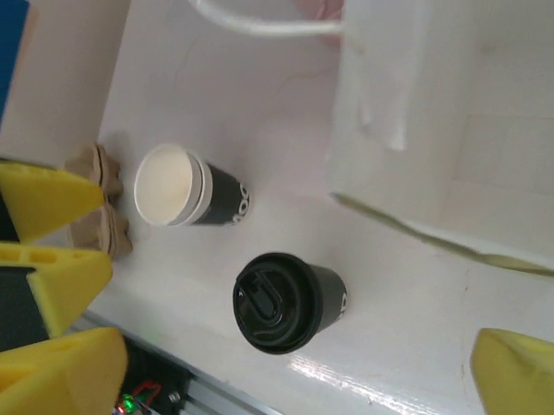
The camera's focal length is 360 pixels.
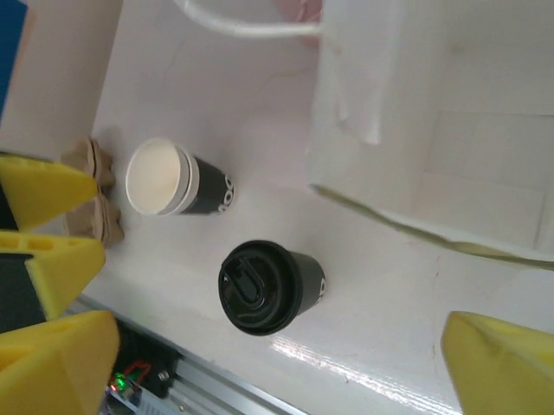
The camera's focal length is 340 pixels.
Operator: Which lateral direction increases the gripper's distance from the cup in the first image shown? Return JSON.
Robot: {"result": "right"}
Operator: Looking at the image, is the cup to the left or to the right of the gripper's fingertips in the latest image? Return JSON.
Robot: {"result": "left"}
